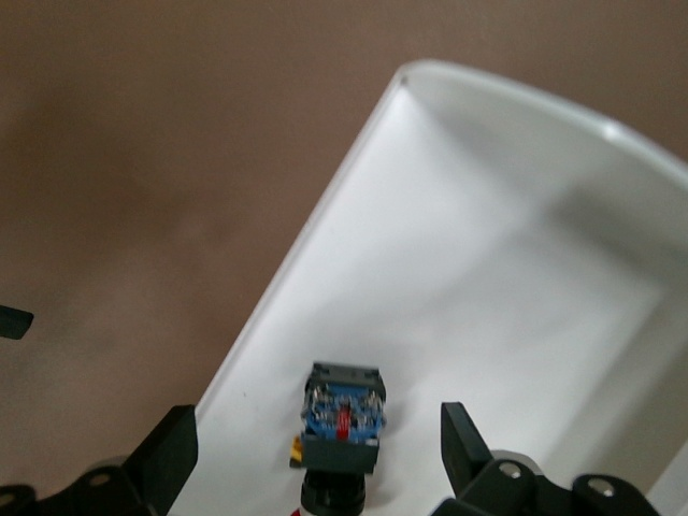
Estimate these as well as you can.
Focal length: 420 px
Input: Please report the left/right offset of the red button at <341, 418> from the gripper. (Unit: centimetres)
Output: right 0.9 cm
Input: Compute the distance along the gripper's forward axis from the finger tips to the red button at <341, 418>. (Unit: centimetres)
Output: 6.1 cm
Input: For the gripper to line up with the red button at <341, 418>, what vertical move in the gripper's frame is needed? (Unit: centimetres)
Output: down 3.5 cm
